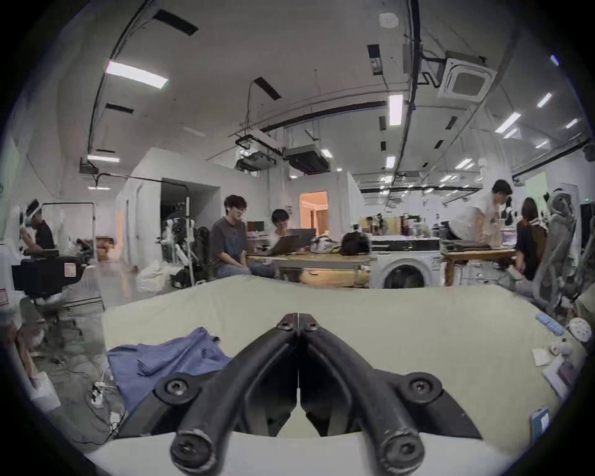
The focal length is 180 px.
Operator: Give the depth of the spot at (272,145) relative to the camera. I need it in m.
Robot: 4.53 metres
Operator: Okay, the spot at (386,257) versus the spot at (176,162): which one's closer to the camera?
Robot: The spot at (386,257)
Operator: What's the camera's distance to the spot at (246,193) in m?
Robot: 5.75 metres
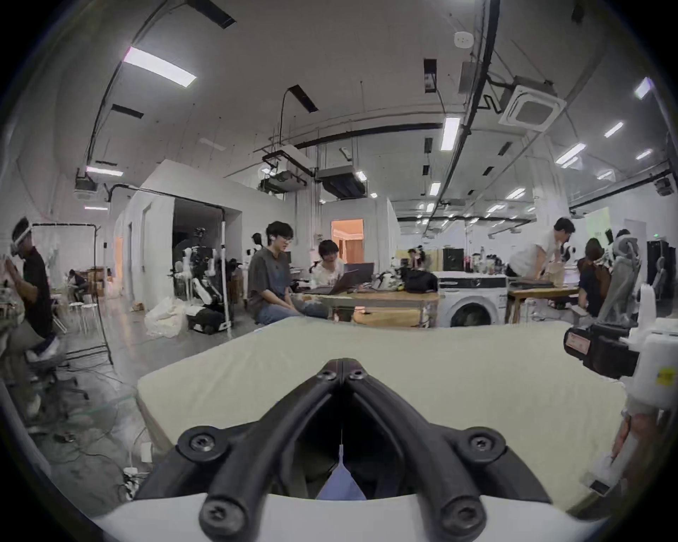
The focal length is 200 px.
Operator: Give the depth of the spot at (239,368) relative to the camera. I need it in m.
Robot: 0.63 metres
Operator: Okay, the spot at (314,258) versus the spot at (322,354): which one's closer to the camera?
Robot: The spot at (322,354)
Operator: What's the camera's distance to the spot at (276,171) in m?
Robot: 5.27 metres
